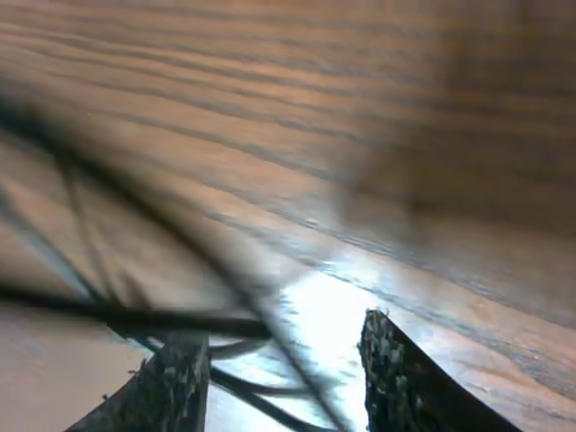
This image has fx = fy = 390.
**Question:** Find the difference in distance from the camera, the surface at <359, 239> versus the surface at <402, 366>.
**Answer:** 68mm

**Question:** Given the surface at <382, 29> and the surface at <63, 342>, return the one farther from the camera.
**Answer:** The surface at <63, 342>

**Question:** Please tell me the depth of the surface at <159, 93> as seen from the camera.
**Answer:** 159mm

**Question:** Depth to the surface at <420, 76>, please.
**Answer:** 123mm

